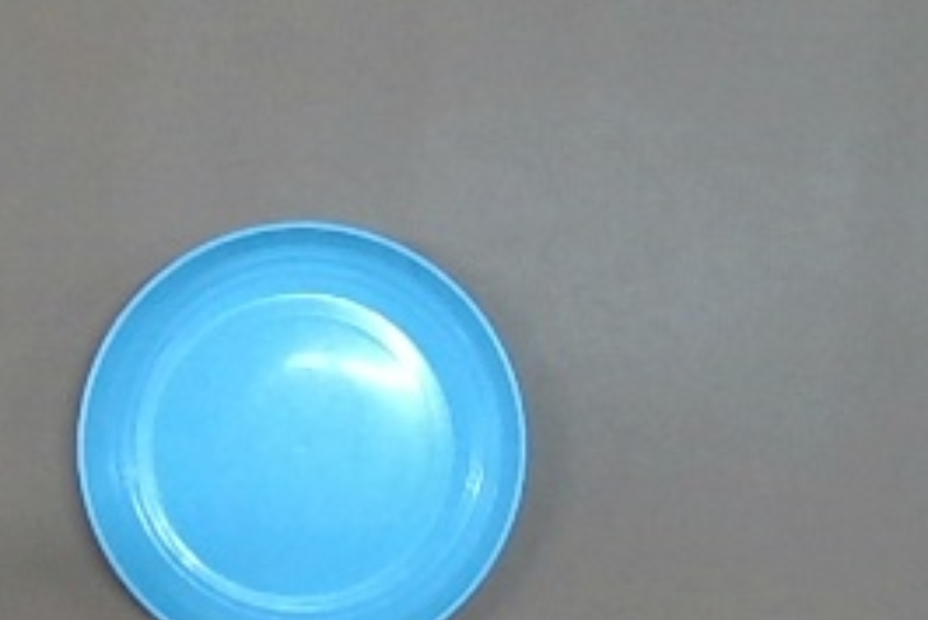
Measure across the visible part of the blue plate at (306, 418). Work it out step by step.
True size ~ 19.8 cm
Edge pixels: (78, 446), (527, 446)
Apparent size = 527 - 78 = 449 px
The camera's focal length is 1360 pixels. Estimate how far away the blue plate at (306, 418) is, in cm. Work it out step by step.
Distance from the camera = focal length * true size / apparent size = 1360 * 19.8 / 449 = 60.0 cm
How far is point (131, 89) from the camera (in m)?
0.608
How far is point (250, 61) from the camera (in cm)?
60.7
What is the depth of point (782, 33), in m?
0.608
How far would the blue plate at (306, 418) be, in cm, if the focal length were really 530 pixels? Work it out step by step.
Distance from the camera = focal length * true size / apparent size = 530 * 19.8 / 449 = 23.4 cm
